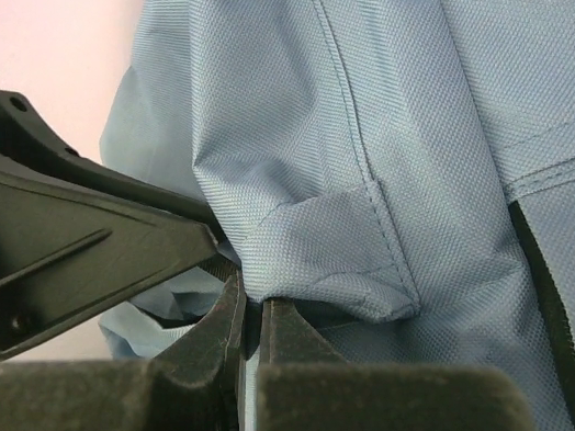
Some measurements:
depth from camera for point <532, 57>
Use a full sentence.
The depth of point <532, 57> is 11.2 cm.
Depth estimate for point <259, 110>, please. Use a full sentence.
Looking through the camera, point <259, 110> is about 14.1 cm away.
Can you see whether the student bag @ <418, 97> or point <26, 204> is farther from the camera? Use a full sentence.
Seen from the camera, of the student bag @ <418, 97> and point <26, 204> the further one is point <26, 204>.
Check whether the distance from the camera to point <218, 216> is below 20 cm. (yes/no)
yes
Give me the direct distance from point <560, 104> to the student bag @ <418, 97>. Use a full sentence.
The estimated distance from the student bag @ <418, 97> to point <560, 104> is 3.4 cm.
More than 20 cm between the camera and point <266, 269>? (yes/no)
no
